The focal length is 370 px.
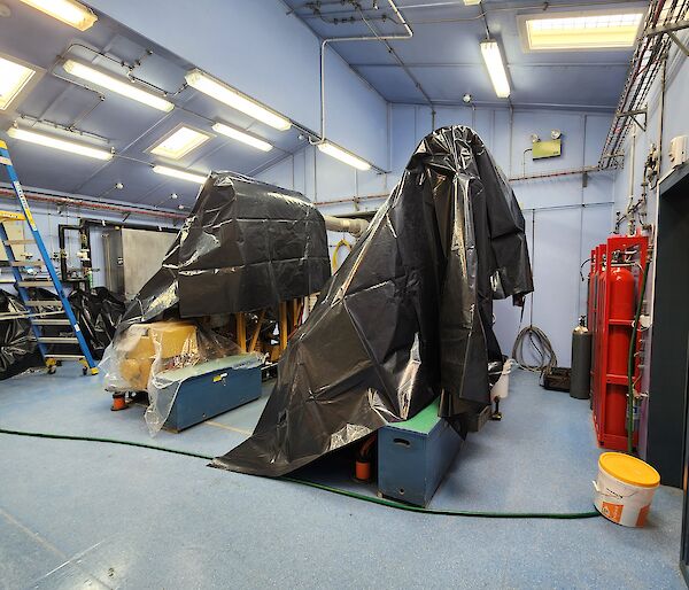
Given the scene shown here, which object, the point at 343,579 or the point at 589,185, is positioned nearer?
the point at 343,579

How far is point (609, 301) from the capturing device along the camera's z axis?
2887mm

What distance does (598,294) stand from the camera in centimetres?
331

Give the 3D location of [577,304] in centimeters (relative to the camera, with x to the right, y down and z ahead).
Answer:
(330, 14, 532)

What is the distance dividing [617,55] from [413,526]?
4485 millimetres

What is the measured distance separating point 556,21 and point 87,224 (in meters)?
7.24

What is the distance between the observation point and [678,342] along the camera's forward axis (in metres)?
2.40

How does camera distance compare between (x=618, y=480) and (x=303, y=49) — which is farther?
(x=303, y=49)

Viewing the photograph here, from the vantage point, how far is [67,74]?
4418 mm

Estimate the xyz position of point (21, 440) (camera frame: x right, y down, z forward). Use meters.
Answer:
(-2.69, 1.21, 3.11)

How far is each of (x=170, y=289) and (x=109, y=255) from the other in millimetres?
4655

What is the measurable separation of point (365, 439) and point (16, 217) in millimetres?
5277

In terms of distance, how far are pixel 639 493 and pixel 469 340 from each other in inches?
45.7

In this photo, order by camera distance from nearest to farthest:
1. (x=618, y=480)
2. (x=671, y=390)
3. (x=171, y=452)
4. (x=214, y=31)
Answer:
(x=618, y=480), (x=671, y=390), (x=171, y=452), (x=214, y=31)

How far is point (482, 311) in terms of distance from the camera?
89.0 inches

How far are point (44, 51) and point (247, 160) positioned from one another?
393cm

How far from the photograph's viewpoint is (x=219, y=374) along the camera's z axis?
3580mm

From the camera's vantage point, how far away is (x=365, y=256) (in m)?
2.40

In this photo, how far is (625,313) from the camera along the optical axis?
2.85 m

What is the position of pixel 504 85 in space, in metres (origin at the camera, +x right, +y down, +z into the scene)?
(1.80, -2.36, 4.21)

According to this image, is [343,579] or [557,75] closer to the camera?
[343,579]

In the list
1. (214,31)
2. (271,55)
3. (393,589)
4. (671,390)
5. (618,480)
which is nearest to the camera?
(393,589)

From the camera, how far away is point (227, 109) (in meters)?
5.78
